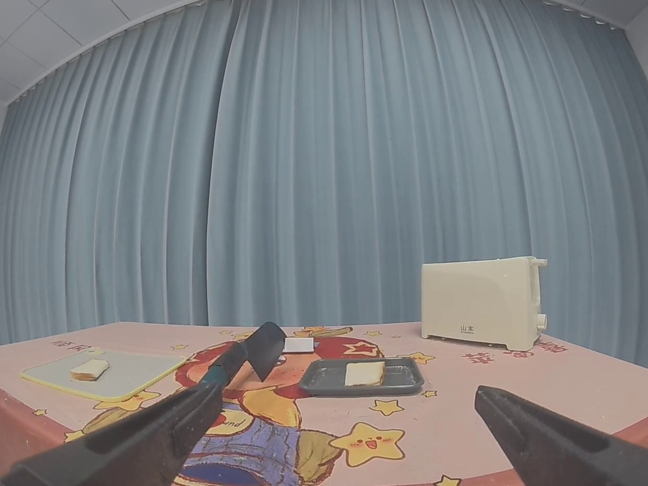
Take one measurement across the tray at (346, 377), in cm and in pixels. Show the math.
Actual span ≈ 16.0 cm
Edges: (301, 379), (422, 375)
Apparent span = √((422 − 301)² + (379 − 375)²) = 121 px
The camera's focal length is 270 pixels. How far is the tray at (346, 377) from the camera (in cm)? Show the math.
Distance = focal length × actual span ÷ apparent span = 270 × 16.0 ÷ 121 = 35.7 cm
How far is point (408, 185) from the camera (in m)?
1.24
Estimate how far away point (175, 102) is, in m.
1.31
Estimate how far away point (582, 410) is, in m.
0.20
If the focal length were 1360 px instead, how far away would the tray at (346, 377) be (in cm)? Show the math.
Distance = focal length × actual span ÷ apparent span = 1360 × 16.0 ÷ 121 = 179.8 cm
